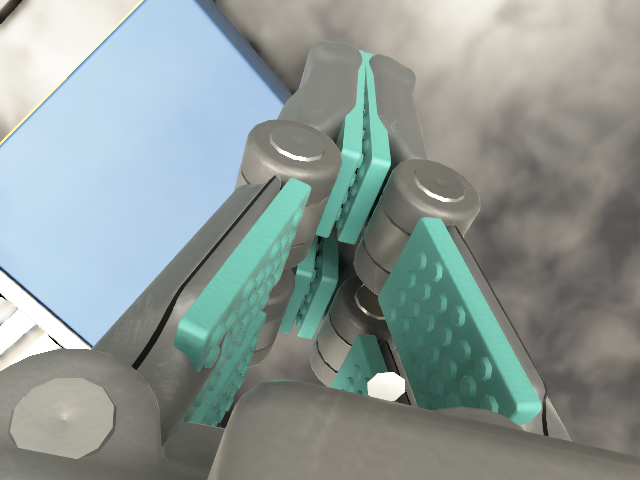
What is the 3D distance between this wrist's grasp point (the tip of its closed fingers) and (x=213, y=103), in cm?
15.1

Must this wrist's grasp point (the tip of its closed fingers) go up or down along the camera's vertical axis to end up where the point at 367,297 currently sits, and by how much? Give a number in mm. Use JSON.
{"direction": "down", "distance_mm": 27}

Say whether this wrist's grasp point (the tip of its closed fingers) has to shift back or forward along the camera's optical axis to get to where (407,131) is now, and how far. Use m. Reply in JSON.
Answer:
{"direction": "back", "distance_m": 0.028}

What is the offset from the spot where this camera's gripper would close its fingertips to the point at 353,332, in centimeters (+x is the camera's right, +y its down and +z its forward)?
(0.4, 3.3, -2.5)

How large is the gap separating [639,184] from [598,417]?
0.169m

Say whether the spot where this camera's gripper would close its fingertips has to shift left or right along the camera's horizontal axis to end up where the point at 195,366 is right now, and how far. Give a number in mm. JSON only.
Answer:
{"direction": "left", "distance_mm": 17}

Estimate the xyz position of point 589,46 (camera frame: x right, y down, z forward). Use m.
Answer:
(0.146, -0.105, 0.307)

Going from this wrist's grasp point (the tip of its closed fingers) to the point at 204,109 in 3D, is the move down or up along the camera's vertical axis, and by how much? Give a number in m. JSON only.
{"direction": "up", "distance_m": 0.046}

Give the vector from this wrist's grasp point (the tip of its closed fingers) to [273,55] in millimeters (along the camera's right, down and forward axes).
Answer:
(-28, -84, 172)

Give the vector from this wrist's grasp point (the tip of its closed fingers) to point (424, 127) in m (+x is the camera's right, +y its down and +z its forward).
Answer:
(0.057, -0.048, 0.187)

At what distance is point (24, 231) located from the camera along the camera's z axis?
0.290 meters

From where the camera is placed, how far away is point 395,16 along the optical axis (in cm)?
30.1

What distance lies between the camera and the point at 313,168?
87 millimetres

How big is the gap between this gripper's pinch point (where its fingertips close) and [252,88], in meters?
0.145

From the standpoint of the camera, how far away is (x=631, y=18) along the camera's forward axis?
30.2cm

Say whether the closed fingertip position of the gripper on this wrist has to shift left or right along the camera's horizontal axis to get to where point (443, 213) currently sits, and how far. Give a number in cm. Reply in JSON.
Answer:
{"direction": "right", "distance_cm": 1.7}

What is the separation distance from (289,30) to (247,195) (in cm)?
24.2

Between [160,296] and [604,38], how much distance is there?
316 mm

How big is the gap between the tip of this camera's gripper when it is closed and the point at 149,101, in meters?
0.163

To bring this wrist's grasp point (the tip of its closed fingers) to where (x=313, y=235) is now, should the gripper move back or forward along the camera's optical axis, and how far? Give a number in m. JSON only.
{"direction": "back", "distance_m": 0.036}
